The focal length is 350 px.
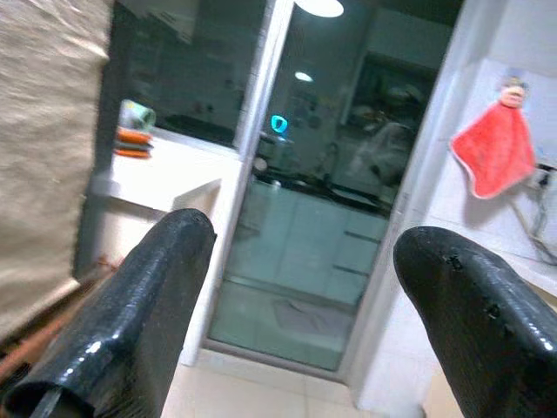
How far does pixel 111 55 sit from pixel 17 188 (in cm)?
20.0

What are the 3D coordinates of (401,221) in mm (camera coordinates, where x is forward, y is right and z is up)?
(1204, 432, -43)

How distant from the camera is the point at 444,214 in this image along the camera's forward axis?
3.578 ft

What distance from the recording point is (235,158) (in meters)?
1.081

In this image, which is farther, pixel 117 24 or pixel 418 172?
pixel 418 172

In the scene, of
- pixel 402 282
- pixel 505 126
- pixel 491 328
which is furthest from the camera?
pixel 505 126

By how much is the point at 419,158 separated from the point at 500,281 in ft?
3.943

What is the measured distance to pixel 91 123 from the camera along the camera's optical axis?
0.451 m

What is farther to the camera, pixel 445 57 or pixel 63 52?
pixel 445 57

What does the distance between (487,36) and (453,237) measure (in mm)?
1208

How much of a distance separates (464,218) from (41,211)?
108.0 centimetres

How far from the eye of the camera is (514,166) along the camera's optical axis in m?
0.984

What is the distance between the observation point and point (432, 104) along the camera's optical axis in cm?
114.6

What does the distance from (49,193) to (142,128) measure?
0.598m

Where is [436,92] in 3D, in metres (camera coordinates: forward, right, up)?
(1.138, 0.522, 0.372)

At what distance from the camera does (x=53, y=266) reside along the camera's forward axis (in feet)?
1.444

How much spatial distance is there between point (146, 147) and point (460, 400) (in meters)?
0.969

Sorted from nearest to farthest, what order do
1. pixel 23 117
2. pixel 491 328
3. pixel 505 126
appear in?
pixel 491 328 < pixel 23 117 < pixel 505 126

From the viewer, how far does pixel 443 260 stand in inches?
3.10

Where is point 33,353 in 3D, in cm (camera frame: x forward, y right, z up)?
(44.2, -29.1, -17.5)

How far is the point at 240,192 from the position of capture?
1.178m

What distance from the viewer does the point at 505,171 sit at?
0.986 metres

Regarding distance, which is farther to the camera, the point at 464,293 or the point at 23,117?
the point at 23,117
